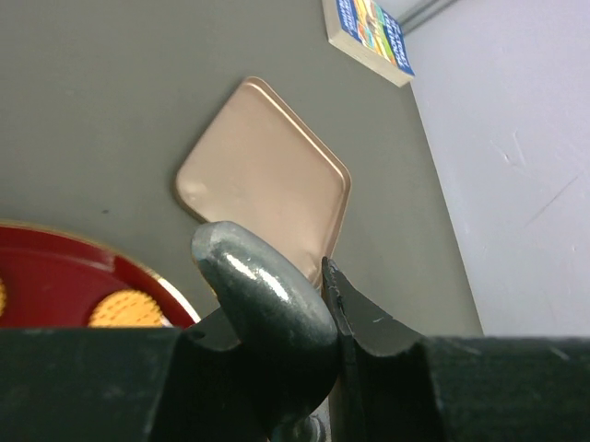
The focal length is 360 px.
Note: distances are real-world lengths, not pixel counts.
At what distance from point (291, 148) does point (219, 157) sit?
104mm

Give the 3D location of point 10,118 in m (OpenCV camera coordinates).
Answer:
(-0.195, -0.070, 0.240)

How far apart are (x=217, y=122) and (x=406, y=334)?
1.057 feet

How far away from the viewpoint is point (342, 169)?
473 millimetres

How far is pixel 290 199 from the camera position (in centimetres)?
40.2

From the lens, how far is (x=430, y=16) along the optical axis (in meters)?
0.703

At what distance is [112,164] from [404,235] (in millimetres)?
414

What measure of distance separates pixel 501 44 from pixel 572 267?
0.400m

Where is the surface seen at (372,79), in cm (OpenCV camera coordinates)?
(12.3, -23.9, 60.3)

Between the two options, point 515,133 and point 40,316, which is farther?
point 515,133

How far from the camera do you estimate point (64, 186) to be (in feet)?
0.827

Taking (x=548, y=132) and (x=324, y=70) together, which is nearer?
(x=324, y=70)

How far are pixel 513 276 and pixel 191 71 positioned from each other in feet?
2.038

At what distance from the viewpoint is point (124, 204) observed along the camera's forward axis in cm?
27.7

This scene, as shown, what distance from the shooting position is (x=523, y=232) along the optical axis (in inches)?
24.64

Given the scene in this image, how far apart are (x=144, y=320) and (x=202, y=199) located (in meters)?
0.118

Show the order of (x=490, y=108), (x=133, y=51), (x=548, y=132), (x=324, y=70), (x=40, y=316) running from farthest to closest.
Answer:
(x=490, y=108)
(x=548, y=132)
(x=324, y=70)
(x=133, y=51)
(x=40, y=316)

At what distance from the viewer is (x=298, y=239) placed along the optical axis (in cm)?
39.5

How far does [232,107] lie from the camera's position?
0.377 meters

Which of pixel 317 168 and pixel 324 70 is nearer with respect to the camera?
pixel 317 168

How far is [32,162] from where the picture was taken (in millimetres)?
243

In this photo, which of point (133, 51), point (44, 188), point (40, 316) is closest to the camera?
point (40, 316)

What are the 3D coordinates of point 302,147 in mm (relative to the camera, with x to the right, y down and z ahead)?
(4, -90, 438)
